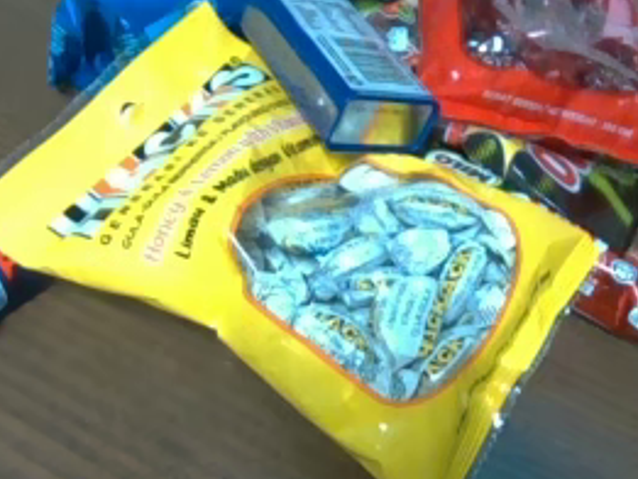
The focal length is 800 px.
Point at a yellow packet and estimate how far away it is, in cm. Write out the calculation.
Pixel: (377, 277)
Edge pixels: (84, 108), (515, 387)
Apparent size = sqrt((515 - 84)^2 + (387 - 108)^2) = 513 px
True size: about 15.4 cm
Distance = focal length * true size / apparent size = 800 * 15.4 / 513 = 24.0 cm
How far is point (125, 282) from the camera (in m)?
0.214
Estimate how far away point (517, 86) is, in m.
0.275
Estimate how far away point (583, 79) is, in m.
0.282
